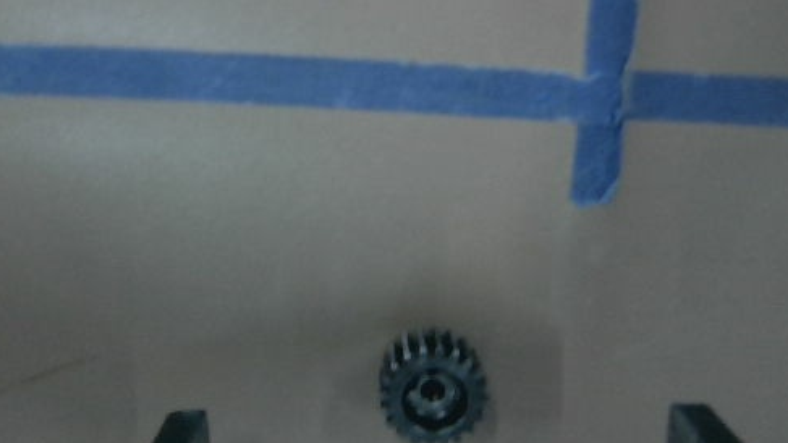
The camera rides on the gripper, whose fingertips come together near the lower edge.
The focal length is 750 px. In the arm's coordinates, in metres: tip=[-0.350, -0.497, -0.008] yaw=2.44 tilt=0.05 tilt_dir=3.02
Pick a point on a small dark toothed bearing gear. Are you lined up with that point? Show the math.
Small dark toothed bearing gear: pixel (431, 388)
Spot straight below the gripper: (433, 423)
Offset right in the picture ≈ -0.001 m
Offset up in the picture ≈ 0.010 m
Picture right, in the arm's axes = (cos(yaw), sin(yaw)) = (cos(2.44), sin(2.44)) = (-0.764, 0.645)
Picture up, in the arm's axes = (-sin(yaw), cos(yaw)) = (-0.645, -0.764)
Move = offset right × picture right + offset up × picture up = -0.001 × (-0.764, 0.645) + 0.010 × (-0.645, -0.764) = (-0.006, -0.008) m
Target = tip + move = (-0.350, -0.497) + (-0.006, -0.008) = (-0.356, -0.505) m
Distance to move = √((-0.006)² + (-0.008)²) = 0.010 m
Lined up (within 0.02 m)? 0.010 < 0.02, so yes
